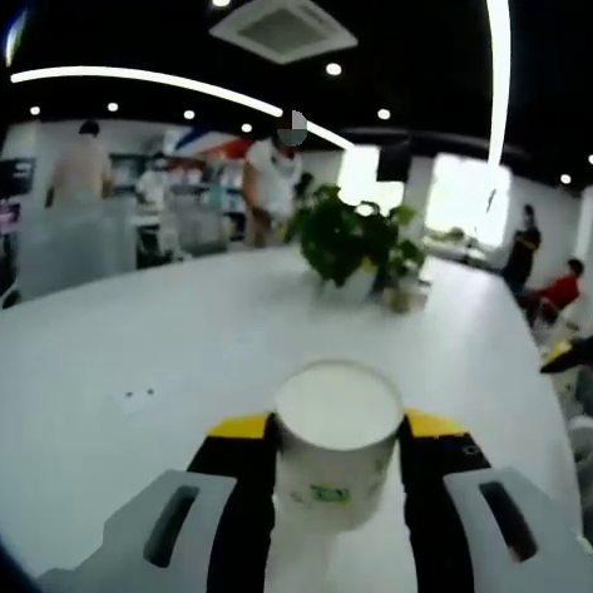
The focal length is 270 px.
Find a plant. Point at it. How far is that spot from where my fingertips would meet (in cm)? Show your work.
Where the fingertips would meet: pixel (325, 402), depth ~ 12.4 cm
Plant: pixel (341, 235), depth ~ 60.3 cm
Ahead = object depth - fingertip depth = 60.3 - 12.4 = 47.9 cm
Right of the fingertips ~ 2.7 cm
Down from the fingertips ~ -20.0 cm
Straight-line distance = sqrt(ahead**2 + right**2 + down**2) = sqrt(47.9**2 + 2.7**2 + (-20.0)**2) = 52.0 cm
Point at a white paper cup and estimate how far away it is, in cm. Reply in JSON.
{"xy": [341, 414], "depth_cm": 9.5}
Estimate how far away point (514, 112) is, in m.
2.257
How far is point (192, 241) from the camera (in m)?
2.132
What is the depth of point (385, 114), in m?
3.398
